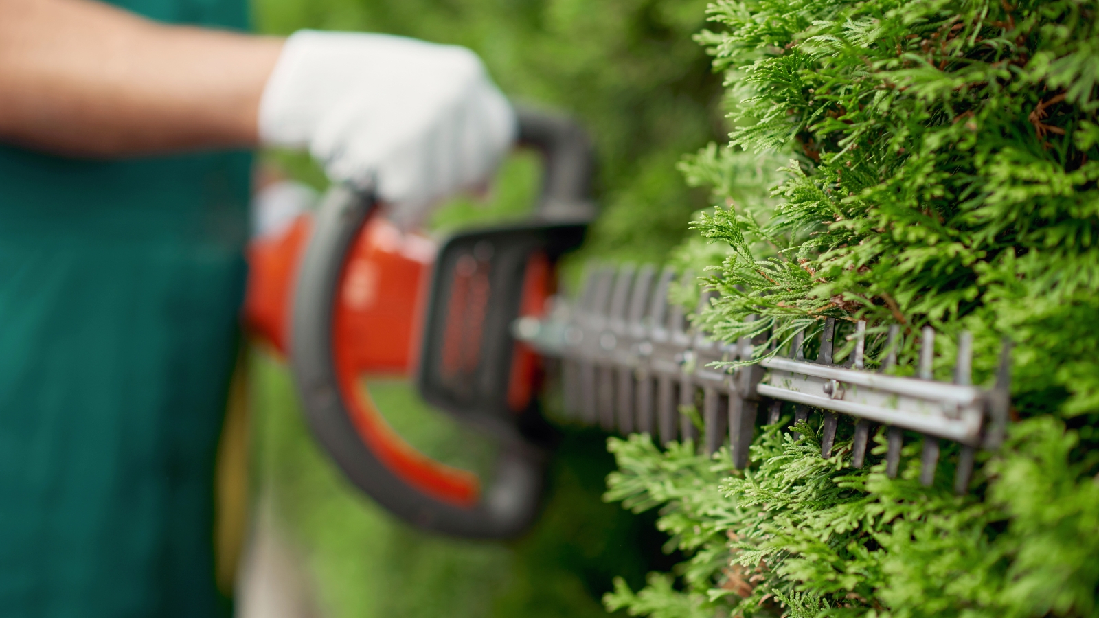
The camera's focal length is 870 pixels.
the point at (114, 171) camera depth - 18 inches
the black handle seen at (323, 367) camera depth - 18 inches
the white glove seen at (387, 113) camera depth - 18 inches
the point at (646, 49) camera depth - 20 inches
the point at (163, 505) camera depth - 19 inches
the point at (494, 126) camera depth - 19 inches
